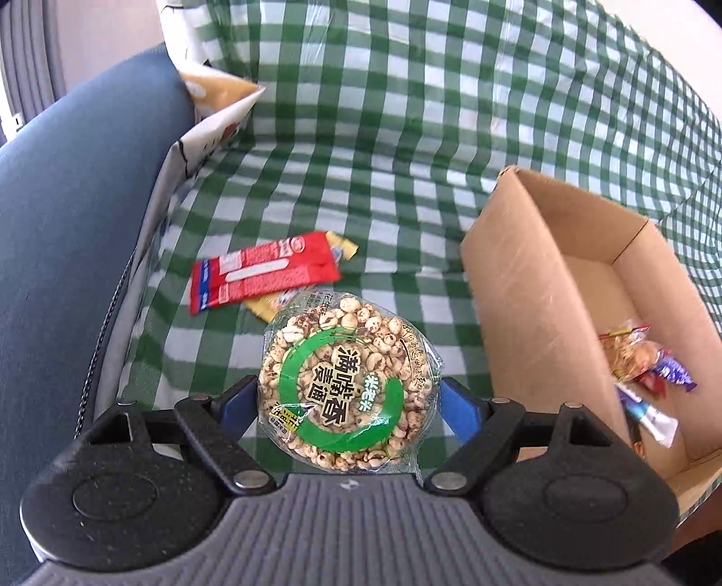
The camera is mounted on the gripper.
depth at the surface at (400, 418): 0.129 m
farther one between the surface at (369, 48) and the surface at (490, 497): the surface at (369, 48)
the surface at (304, 404) z-depth: 0.126 m
closer to camera (the surface at (236, 148) vs the surface at (197, 122)): the surface at (197, 122)
3D distance between the surface at (304, 404) and the surface at (197, 122): 0.406 m
the surface at (474, 284) to the surface at (490, 497) dist: 0.319 m
range to the surface at (474, 284): 0.348 m
